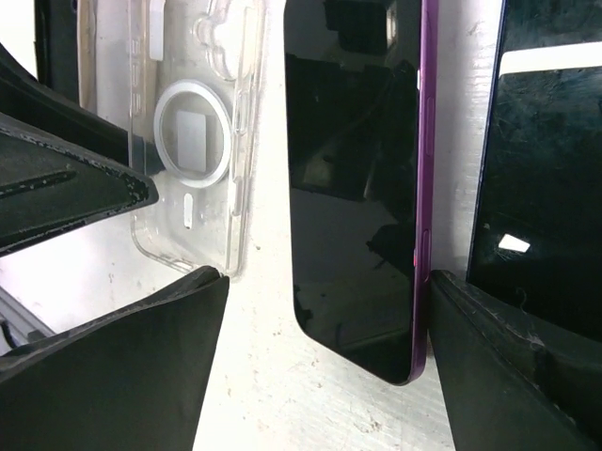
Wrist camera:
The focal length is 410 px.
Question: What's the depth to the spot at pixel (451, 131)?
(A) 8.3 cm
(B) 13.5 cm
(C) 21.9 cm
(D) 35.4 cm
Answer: (B)

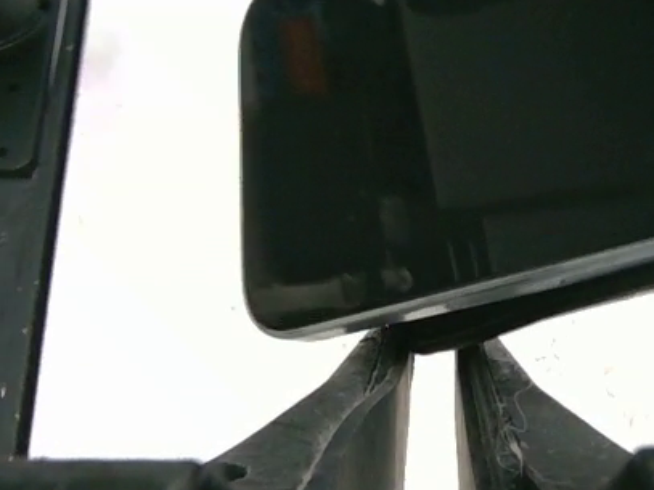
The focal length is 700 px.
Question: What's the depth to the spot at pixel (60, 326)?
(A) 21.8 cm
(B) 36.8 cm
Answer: (B)

